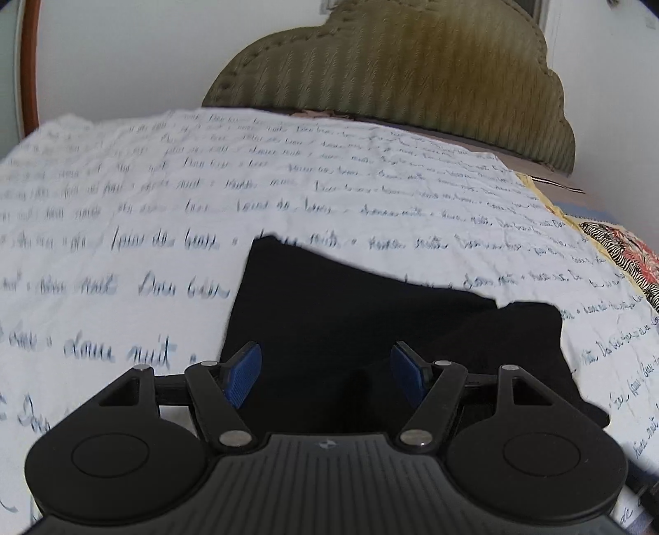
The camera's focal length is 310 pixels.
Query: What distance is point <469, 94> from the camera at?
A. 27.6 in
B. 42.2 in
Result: B.
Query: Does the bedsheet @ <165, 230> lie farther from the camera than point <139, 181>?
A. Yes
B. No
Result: B.
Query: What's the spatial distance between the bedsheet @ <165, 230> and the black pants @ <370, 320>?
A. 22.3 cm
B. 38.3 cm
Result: A.
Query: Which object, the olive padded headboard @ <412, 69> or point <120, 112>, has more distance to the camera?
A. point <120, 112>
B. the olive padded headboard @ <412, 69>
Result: B.
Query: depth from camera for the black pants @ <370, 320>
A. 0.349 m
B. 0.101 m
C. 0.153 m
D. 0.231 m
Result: D.
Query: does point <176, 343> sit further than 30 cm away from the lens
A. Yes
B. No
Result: B.
